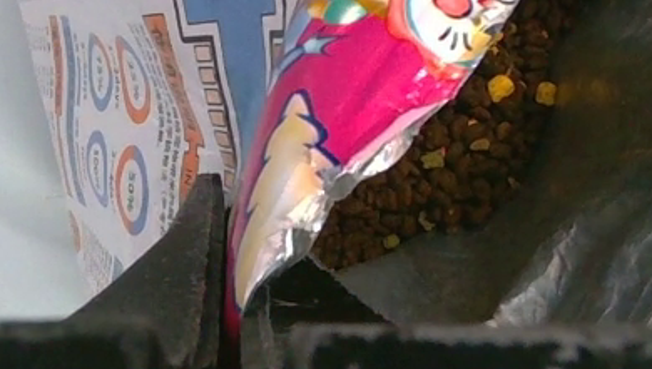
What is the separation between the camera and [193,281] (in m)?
0.089

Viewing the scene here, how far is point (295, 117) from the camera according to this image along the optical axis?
9.4 cm

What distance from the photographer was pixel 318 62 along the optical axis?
96 millimetres

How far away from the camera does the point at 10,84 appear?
441mm

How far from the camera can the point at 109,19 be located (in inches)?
6.91

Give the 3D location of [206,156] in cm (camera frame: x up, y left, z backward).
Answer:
(0.6, 2.4, -14.3)

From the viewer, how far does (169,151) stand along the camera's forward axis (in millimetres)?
157

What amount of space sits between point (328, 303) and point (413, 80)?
1.28 inches

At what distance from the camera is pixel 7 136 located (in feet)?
1.489

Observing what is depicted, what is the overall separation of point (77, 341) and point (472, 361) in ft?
0.060

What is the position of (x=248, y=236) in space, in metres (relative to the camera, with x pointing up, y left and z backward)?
(-0.006, 0.010, -0.088)

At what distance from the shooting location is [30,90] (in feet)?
1.443

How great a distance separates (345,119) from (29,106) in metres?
0.402

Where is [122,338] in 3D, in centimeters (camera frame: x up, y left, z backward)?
(-0.8, 1.1, -3.7)

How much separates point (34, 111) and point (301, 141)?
1.311ft

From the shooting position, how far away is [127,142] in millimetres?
175
